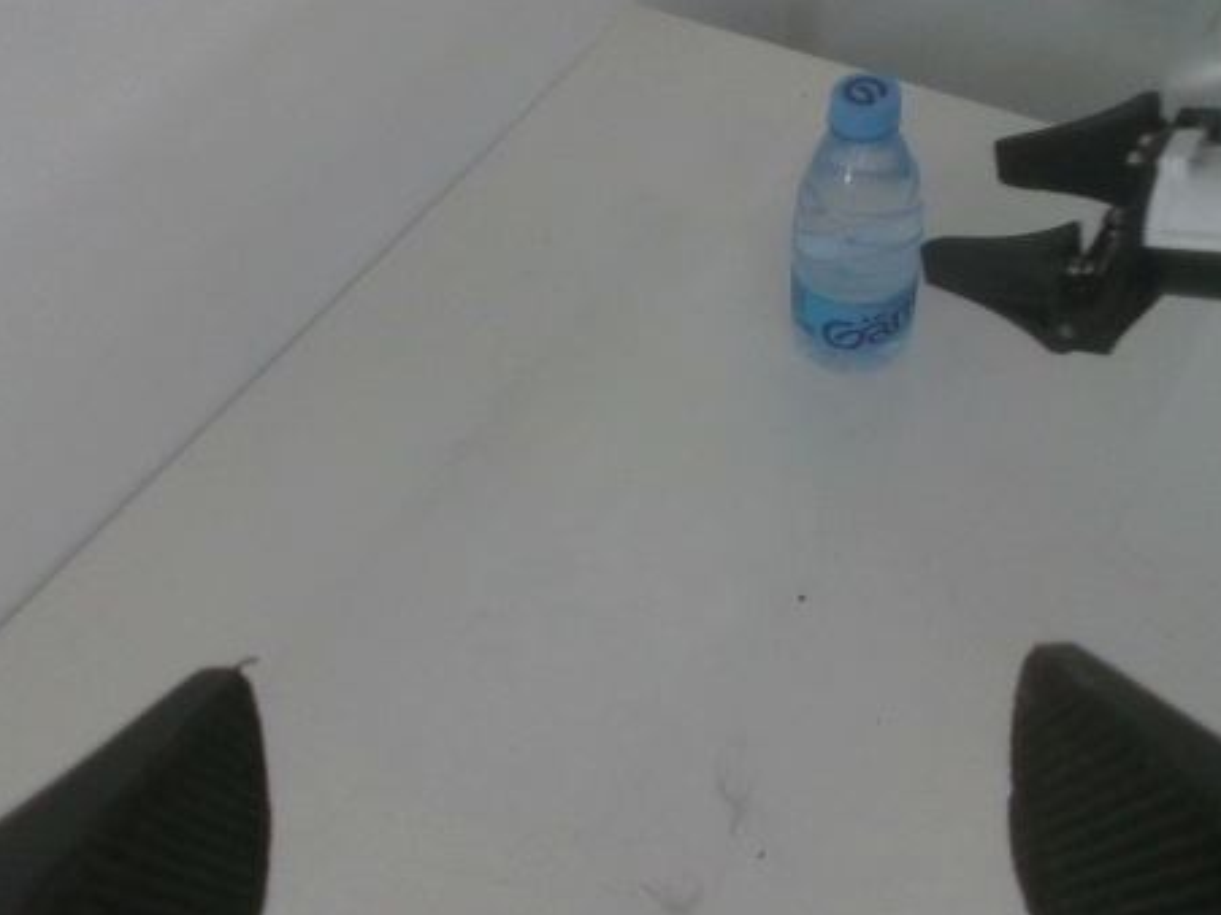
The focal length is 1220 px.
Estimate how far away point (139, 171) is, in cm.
59.0
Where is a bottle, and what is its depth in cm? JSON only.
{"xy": [859, 217], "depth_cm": 58.0}
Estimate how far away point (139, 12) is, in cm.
55.7
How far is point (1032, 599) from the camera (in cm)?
57.2
